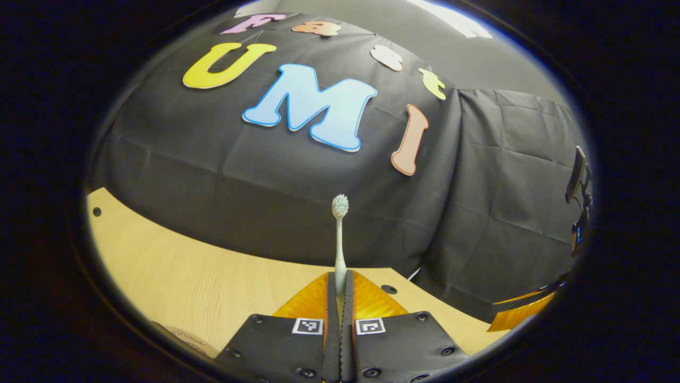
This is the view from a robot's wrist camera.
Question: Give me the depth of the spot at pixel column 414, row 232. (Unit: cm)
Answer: That's 79.5 cm.

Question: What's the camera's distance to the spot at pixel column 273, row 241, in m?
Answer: Maybe 0.545 m.

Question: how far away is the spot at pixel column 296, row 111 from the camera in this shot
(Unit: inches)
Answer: The depth is 20.0 in.

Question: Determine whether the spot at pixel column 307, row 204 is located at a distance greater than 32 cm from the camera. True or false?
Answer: True

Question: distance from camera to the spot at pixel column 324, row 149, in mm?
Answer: Depth: 563 mm.

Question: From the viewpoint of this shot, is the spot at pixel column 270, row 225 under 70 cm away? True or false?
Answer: True

